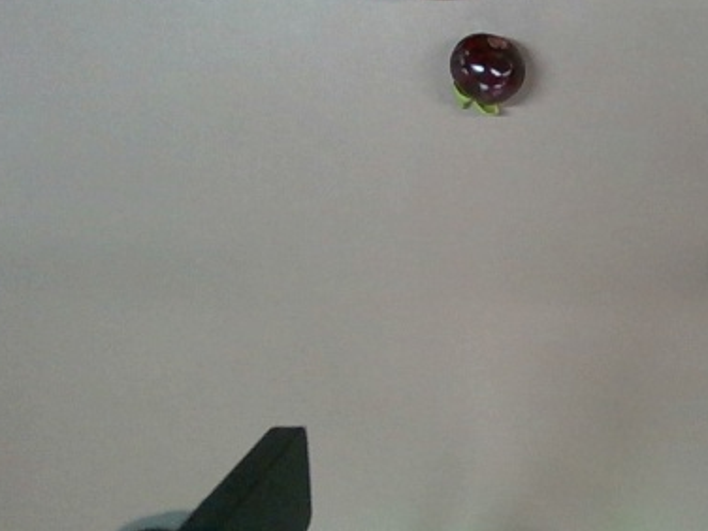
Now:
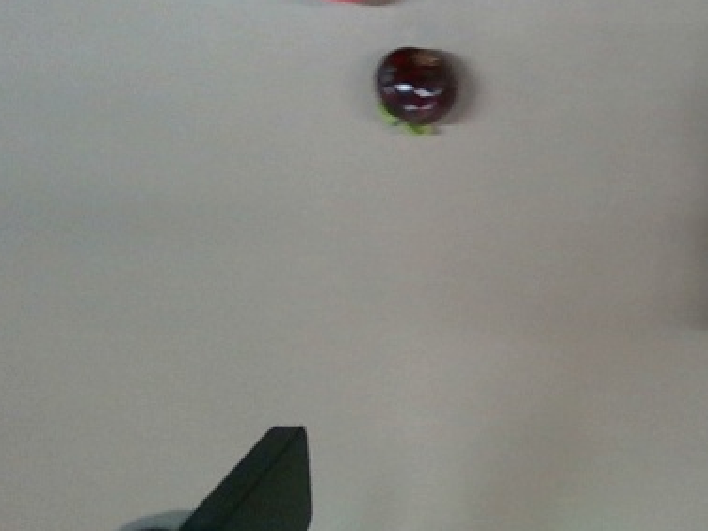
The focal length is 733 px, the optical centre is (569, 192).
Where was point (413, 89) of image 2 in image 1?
[485, 70]
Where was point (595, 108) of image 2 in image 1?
[649, 86]
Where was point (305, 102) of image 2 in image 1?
[384, 88]
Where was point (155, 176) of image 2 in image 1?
[245, 161]
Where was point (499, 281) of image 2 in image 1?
[562, 250]
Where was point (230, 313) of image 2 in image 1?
[311, 289]
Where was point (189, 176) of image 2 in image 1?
[276, 160]
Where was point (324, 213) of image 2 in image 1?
[400, 191]
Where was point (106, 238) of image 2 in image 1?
[198, 220]
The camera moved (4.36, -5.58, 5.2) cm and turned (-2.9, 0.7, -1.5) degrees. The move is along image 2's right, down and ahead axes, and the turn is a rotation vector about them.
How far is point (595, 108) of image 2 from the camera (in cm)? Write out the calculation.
Match in image 1: (649, 86)
Lens distortion: small
Corrected for the turn = (649, 86) rotated by (2.9, -0.7, 1.5) degrees = (644, 50)
Parallax in y = 50 - 108 = -58 px
Pixels from centre = 50 - 192 = -142 px
Depth = (focal length × move down - pixels from centre × move ahead) / parallax = (733 × (-5.58) - (-142) × 5.2) / (-58) = (-4090.14 - (-738.4)) / (-58) = -3351.74 / (-58) = 57.8 cm
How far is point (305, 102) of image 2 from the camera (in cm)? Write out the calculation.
Match in image 1: (384, 88)
Lens distortion: small
Corrected for the turn = (384, 88) rotated by (2.9, -0.7, 1.5) degrees = (376, 44)
Parallax in x = 376 - 305 = 71 px
Pixels from centre = 376 - 569 = -193 px
Depth = (focal length × move right - pixels from centre × move ahead) / parallax = (733 × 4.36 - (-193) × 5.2) / 71 = (3195.88 - (-1003.6)) / 71 = 4199.48 / 71 = 59.1 cm
